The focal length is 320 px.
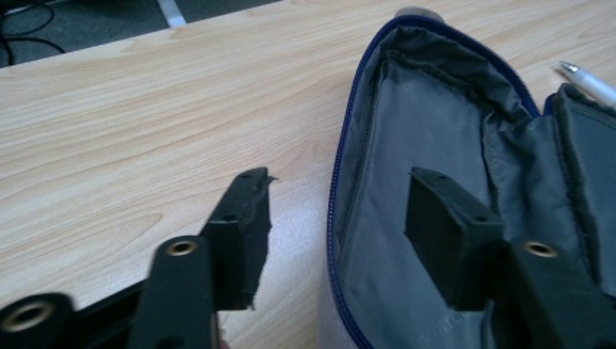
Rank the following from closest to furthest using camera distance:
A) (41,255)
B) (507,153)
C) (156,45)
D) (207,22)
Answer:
(41,255), (507,153), (156,45), (207,22)

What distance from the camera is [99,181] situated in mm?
192

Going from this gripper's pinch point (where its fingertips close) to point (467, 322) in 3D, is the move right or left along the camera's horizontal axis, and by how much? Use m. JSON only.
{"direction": "right", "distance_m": 0.068}

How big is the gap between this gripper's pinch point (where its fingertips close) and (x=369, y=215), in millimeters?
78

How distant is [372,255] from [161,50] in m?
0.232

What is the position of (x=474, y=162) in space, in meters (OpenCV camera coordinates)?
(0.111, -0.008, 0.210)

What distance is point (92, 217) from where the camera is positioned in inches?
7.08

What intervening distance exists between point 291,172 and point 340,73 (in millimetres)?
102

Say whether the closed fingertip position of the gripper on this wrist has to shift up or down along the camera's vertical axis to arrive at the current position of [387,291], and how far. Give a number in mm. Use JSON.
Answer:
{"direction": "down", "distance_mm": 53}

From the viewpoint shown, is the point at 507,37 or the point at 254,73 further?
the point at 507,37

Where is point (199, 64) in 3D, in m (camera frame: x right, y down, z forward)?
(-0.087, -0.088, 0.252)

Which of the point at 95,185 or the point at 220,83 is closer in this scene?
the point at 95,185

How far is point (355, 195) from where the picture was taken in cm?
19.0

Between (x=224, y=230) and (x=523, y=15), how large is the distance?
1.248ft

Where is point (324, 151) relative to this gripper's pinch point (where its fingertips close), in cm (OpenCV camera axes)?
(0.2, -2.3, 9.9)

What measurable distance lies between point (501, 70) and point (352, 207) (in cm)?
15.2

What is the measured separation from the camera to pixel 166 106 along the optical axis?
227 mm

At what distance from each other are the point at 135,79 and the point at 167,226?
129 millimetres

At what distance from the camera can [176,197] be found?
189 mm

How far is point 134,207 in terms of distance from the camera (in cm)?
18.4

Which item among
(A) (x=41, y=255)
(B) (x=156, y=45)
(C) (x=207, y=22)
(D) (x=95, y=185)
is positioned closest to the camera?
(A) (x=41, y=255)

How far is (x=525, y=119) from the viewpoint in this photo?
220mm

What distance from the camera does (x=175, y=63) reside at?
0.826 feet

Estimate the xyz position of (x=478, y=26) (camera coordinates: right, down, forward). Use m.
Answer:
(0.163, -0.142, 0.300)

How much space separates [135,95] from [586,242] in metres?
0.303

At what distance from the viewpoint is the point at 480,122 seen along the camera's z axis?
0.229 m
